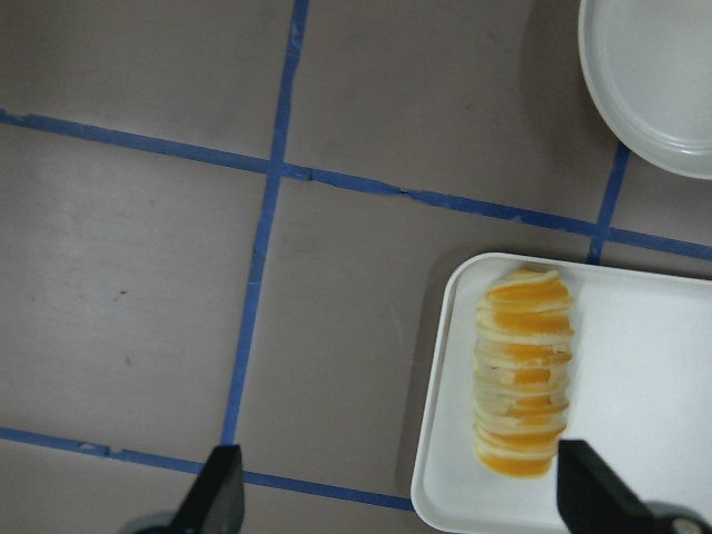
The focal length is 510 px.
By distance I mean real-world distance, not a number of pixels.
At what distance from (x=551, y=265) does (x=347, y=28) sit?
220 mm

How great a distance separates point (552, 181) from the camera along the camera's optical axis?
0.368m

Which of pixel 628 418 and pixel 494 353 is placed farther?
pixel 628 418

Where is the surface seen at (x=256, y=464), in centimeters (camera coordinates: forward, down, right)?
(40.4, 15.8, -8.4)

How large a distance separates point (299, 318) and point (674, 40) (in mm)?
325

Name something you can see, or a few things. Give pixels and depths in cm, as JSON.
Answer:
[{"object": "bread", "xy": [521, 378], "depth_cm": 34.9}]

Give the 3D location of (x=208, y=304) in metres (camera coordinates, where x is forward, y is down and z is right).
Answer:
(0.381, 0.030, -0.114)

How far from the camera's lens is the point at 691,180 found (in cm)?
36.9

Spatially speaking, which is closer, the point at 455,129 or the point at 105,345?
the point at 455,129

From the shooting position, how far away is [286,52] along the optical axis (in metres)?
0.350

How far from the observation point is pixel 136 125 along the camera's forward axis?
0.357 metres

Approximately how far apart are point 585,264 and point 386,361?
0.539ft

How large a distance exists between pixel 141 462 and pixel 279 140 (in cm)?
27.1

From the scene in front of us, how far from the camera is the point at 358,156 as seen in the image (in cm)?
36.3

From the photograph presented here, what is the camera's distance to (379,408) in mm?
397

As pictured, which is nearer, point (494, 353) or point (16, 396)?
point (494, 353)

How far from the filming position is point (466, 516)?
0.412 meters

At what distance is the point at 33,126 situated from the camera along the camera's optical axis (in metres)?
0.356
